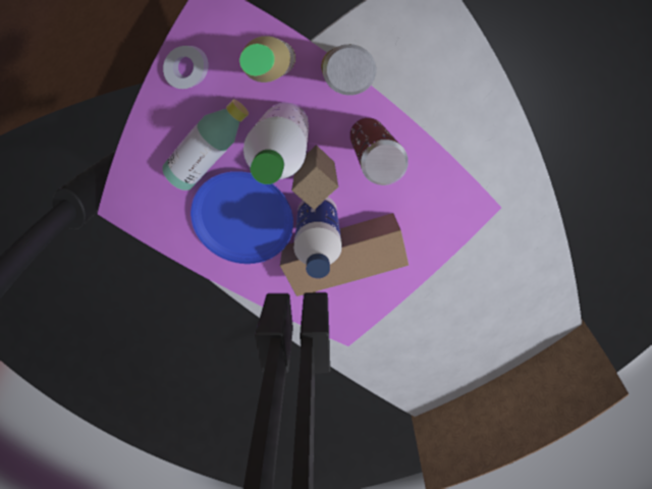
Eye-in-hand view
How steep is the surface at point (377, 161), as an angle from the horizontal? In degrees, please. 0
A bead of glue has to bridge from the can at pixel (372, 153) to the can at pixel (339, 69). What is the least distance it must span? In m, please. 0.055
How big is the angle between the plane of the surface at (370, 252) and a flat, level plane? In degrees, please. 0
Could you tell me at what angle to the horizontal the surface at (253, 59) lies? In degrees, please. 0
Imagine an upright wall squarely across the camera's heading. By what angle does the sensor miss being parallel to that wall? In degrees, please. 56
